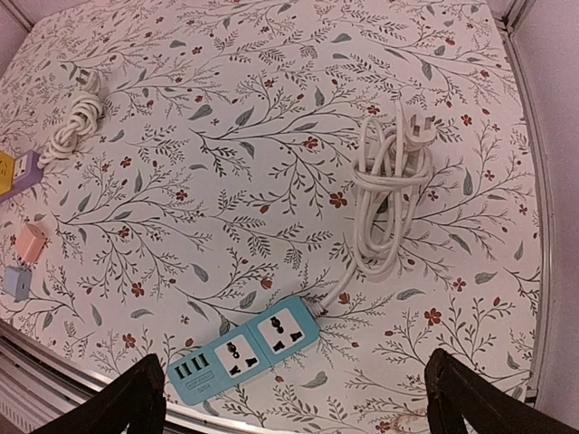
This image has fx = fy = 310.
**depth from camera for the spot at pixel <42, 305>**
32.6 cm

**How far off is the spot at pixel <385, 282> from whoever took this picture?**
30.3 cm

**How much more remote from the camera is the spot at pixel <551, 128> than the spot at pixel <507, 336>?**
6.8 cm

**How far does the spot at pixel <144, 235> lie from the point of view of this shot?**
33.9 cm

